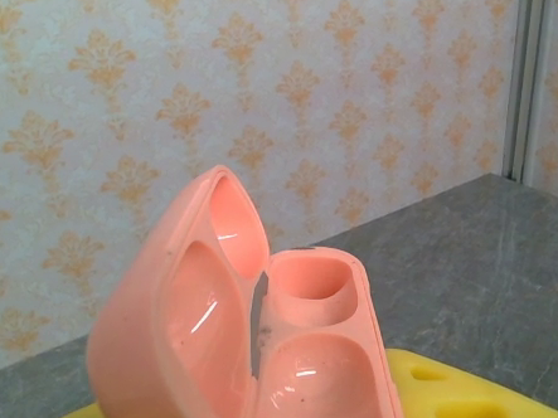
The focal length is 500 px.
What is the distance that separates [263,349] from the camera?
0.076 m

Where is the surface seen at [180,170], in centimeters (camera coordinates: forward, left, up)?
(55.4, 10.7, 4.3)

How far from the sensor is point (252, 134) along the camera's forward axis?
58.3cm

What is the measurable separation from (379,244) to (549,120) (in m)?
0.376

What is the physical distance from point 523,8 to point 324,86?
0.371 metres

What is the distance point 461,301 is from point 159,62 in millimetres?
414

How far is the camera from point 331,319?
0.088 meters

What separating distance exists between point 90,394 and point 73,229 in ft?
0.529

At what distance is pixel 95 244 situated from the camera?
1.760 ft

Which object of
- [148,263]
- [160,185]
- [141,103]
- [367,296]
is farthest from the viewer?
[160,185]

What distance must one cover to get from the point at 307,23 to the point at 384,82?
0.147 metres

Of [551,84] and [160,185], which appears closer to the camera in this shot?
[160,185]

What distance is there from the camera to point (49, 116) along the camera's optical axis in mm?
471

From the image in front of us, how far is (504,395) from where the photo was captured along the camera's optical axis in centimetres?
6.8

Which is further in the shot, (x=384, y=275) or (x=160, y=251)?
(x=384, y=275)

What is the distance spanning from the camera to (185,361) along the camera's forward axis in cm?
6.3

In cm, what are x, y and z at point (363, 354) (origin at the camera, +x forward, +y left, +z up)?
(7.3, -1.3, -2.2)

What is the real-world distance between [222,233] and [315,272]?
0.021 m

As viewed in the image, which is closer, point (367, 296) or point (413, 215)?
point (367, 296)

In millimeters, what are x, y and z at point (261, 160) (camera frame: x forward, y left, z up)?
(602, 21, 59)

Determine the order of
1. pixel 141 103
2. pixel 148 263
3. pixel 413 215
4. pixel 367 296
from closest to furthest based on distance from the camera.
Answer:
pixel 148 263
pixel 367 296
pixel 141 103
pixel 413 215

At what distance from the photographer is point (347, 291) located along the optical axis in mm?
94

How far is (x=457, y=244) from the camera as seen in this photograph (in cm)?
64.8
